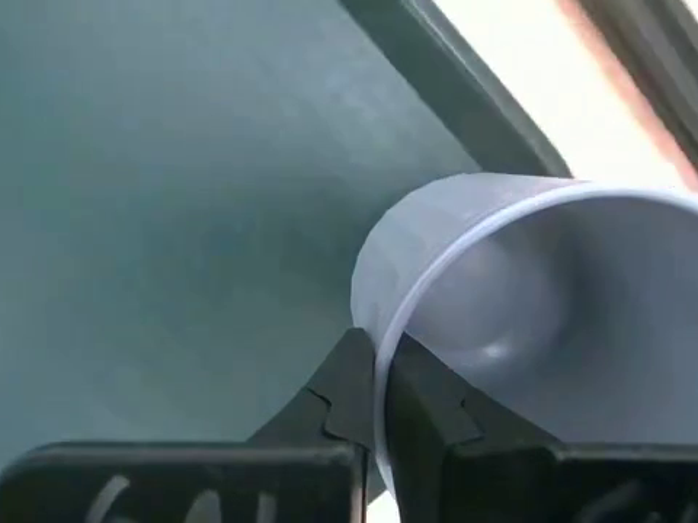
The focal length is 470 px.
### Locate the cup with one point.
(x=559, y=304)

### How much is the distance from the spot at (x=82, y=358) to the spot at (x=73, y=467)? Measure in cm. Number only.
20.5

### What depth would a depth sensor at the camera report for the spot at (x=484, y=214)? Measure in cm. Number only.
8.5

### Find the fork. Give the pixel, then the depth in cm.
Not found

